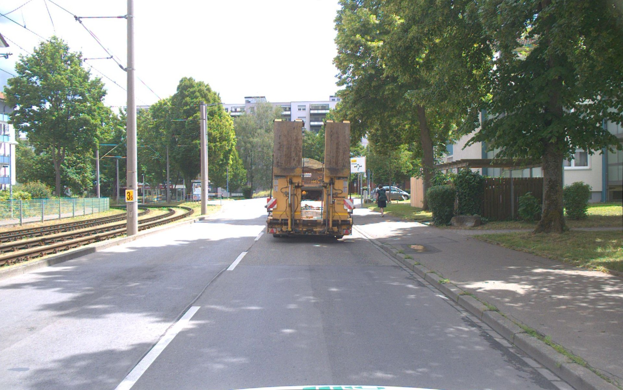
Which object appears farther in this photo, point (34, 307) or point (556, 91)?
point (556, 91)

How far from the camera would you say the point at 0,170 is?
3803cm

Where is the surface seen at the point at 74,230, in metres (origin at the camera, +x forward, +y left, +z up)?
(22.69, 10.47, -1.61)

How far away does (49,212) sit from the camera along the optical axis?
92.8 ft

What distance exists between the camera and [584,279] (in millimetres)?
8245

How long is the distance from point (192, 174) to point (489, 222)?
50520 millimetres

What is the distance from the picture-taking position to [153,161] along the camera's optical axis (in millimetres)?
74213

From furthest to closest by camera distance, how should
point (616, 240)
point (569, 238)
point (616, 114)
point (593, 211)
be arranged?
point (593, 211) > point (616, 114) > point (569, 238) > point (616, 240)

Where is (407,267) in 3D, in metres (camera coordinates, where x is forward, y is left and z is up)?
(10.95, -1.91, -1.50)

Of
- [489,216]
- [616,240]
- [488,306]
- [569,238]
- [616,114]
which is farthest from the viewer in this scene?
[489,216]

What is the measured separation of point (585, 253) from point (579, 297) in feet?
13.0

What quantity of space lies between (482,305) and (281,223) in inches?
350

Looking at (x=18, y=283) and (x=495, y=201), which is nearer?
(x=18, y=283)

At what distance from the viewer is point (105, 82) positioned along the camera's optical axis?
49.0 meters

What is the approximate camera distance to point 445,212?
1992cm

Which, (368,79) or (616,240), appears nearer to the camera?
(616,240)

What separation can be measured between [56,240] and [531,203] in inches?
647

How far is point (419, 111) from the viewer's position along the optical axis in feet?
94.5

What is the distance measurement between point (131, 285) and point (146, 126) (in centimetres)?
7017

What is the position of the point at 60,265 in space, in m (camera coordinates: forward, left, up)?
(10.64, 5.20, -1.42)

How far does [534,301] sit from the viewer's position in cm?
696

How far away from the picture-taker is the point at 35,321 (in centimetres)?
613

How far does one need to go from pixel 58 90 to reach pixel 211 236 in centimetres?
3559
